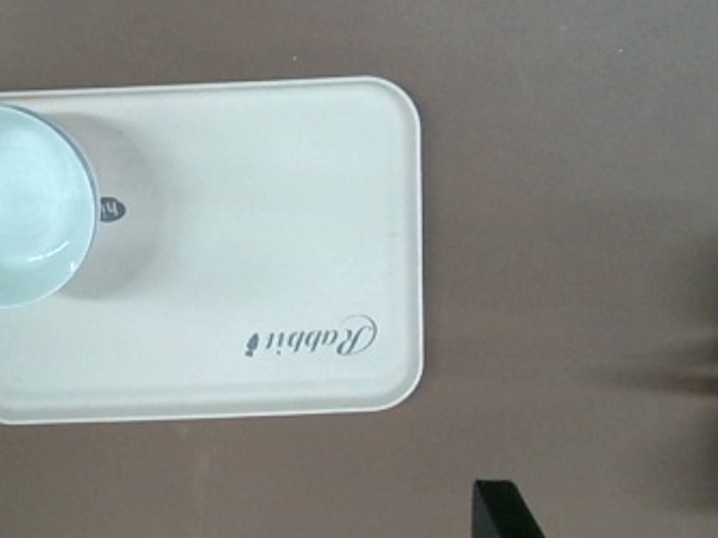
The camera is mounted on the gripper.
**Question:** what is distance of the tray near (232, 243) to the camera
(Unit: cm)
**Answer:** around 53.2 cm

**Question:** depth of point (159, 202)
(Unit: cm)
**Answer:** around 52.1 cm

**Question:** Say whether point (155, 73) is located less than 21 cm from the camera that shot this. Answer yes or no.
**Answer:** no

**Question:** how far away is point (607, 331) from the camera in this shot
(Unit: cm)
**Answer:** around 57.2 cm

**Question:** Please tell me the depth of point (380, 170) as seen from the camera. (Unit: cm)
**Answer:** around 52.5 cm

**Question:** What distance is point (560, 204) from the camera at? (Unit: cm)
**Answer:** around 54.4 cm

